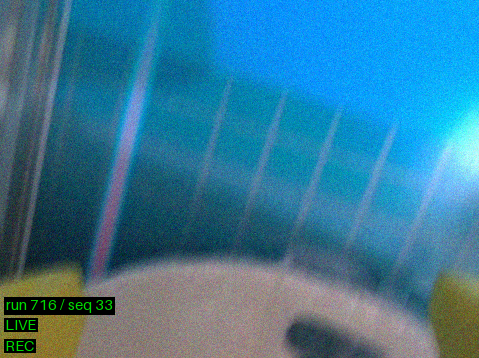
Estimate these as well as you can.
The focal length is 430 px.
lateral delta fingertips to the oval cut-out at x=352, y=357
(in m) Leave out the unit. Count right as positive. 0.060
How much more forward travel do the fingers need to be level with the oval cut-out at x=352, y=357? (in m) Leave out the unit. 0.107
